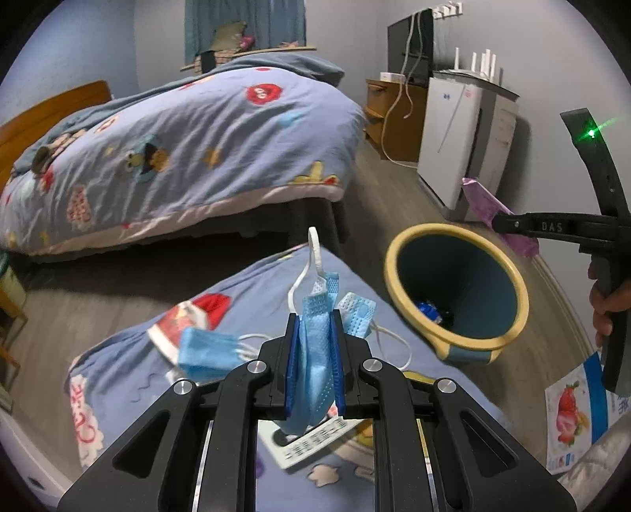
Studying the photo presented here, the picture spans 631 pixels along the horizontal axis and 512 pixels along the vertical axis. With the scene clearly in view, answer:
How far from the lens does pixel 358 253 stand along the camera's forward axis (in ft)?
2.482

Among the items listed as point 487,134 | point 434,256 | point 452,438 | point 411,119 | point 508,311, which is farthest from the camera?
point 411,119

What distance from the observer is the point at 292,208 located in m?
0.526

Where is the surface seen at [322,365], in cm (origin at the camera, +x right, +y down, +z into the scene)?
(0.3, 4.6, 9.9)

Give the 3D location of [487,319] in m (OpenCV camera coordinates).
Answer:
(0.345, 0.119, 0.390)

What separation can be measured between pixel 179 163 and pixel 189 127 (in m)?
0.086

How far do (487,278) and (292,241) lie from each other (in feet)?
1.436

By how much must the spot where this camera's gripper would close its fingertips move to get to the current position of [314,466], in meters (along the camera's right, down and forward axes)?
(-0.001, 0.177, 0.053)

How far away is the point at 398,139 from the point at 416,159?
183 millimetres

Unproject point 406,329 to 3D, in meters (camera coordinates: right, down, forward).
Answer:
(0.120, 0.091, 0.295)

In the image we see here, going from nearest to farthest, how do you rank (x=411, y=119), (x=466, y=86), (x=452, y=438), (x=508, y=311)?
(x=452, y=438), (x=508, y=311), (x=466, y=86), (x=411, y=119)

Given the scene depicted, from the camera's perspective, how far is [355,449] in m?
0.195

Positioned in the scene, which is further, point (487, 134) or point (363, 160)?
point (363, 160)

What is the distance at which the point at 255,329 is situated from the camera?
0.307m

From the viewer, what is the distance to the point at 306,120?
1.202 ft

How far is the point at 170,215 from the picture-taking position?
480mm

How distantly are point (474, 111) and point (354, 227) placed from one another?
62.3cm

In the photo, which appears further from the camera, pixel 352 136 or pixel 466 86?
pixel 466 86

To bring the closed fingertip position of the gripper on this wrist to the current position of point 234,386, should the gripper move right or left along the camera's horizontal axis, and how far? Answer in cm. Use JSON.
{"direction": "left", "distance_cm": 2.4}

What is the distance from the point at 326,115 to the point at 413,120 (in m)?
1.101

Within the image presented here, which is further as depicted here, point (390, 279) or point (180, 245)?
point (180, 245)

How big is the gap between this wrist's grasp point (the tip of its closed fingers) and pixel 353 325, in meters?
0.022

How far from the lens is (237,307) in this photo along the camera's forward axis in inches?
12.96

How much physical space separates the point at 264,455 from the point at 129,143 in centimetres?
69.2

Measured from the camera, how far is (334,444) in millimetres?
201

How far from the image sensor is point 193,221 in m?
0.477

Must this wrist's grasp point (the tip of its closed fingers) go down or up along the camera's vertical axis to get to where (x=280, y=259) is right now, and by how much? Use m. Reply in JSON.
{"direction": "up", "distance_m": 0.036}
